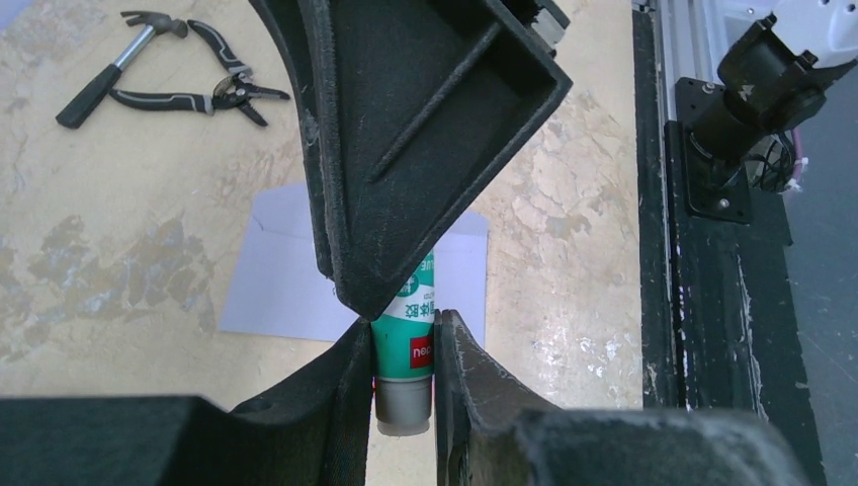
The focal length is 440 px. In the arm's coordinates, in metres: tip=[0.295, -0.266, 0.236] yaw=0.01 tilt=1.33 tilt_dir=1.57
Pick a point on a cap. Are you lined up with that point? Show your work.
Cap: pixel (403, 397)
Spot straight below the gripper: (412, 318)
Gap right in the image ≈ -0.002 m
Gap up in the image ≈ -0.028 m
Image right, in the arm's axes = (cos(yaw), sin(yaw)) = (cos(0.01), sin(0.01)) = (1.000, 0.010)
Image up, in the arm's axes = (-sin(yaw), cos(yaw)) = (-0.010, 1.000)
Move = gap right × image right + gap up × image up = -0.002 × (1.000, 0.010) + (-0.028) × (-0.010, 1.000) = (-0.002, -0.028) m
New position = tip + move = (0.295, -0.266) + (-0.002, -0.028) = (0.293, -0.294) m
Length of the move = √((-0.002)² + (-0.028)²) = 0.028 m
Lined up (within 0.02 m)? 0.028 ≥ 0.02, so no
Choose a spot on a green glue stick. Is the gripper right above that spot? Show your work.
Green glue stick: pixel (403, 363)
Spot straight below the gripper: (412, 318)
Gap right in the image ≈ -0.002 m
Gap up in the image ≈ -0.020 m
Image right, in the arm's axes = (cos(yaw), sin(yaw)) = (cos(0.01), sin(0.01)) = (1.000, 0.010)
Image up, in the arm's axes = (-sin(yaw), cos(yaw)) = (-0.010, 1.000)
Move = gap right × image right + gap up × image up = -0.002 × (1.000, 0.010) + (-0.020) × (-0.010, 1.000) = (-0.002, -0.020) m
New position = tip + move = (0.295, -0.266) + (-0.002, -0.020) = (0.293, -0.286) m
Length of the move = √((-0.002)² + (-0.020)²) = 0.02010 m
Lined up (within 0.02 m)? 0.02010 ≥ 0.02, so no
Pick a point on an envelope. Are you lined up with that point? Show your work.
Envelope: pixel (281, 304)
Spot straight below the gripper: (412, 318)
Gap right in the image ≈ -0.107 m
Gap up in the image ≈ 0.081 m
Image right, in the arm's axes = (cos(yaw), sin(yaw)) = (cos(0.01), sin(0.01)) = (1.000, 0.010)
Image up, in the arm's axes = (-sin(yaw), cos(yaw)) = (-0.010, 1.000)
Move = gap right × image right + gap up × image up = -0.107 × (1.000, 0.010) + 0.081 × (-0.010, 1.000) = (-0.108, 0.080) m
New position = tip + move = (0.295, -0.266) + (-0.108, 0.080) = (0.187, -0.186) m
Length of the move = √((-0.108)² + 0.080²) = 0.134 m
Lined up (within 0.02 m)? 0.134 ≥ 0.02, so no
